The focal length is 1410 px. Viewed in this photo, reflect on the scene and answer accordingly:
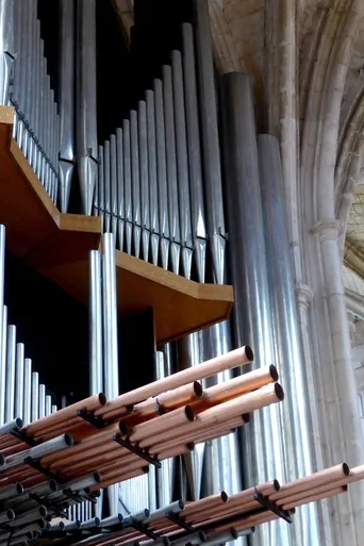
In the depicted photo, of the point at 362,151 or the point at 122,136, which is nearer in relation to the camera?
the point at 122,136

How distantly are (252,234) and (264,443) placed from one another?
4.60 ft

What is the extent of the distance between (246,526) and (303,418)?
238 centimetres

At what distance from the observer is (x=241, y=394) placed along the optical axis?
17.7 ft

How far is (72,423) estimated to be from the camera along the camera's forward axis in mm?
5274

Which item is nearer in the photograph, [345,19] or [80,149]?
[80,149]

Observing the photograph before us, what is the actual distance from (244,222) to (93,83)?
4.67 ft

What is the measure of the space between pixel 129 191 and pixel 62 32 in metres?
1.06

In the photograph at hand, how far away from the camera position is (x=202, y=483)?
7775 mm

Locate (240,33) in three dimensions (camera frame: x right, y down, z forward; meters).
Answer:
(0.44, -1.81, 10.65)

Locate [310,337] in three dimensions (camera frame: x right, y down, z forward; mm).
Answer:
(847, 427, 9393)

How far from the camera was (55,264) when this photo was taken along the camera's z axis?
7628mm

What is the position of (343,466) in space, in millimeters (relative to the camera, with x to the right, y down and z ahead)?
(650, 779, 5764)

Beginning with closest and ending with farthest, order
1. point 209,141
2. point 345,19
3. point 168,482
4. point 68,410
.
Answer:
point 68,410
point 168,482
point 209,141
point 345,19

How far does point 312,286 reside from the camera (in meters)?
9.64

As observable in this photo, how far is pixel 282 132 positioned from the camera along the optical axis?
396 inches

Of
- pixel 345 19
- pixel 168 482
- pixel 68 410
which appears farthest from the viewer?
pixel 345 19

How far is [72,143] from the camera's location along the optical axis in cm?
767

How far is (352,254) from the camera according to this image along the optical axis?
1406cm

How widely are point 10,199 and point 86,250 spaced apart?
1.86 ft

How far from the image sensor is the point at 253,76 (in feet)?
34.5

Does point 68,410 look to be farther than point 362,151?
No

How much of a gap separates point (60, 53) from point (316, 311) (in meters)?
2.65
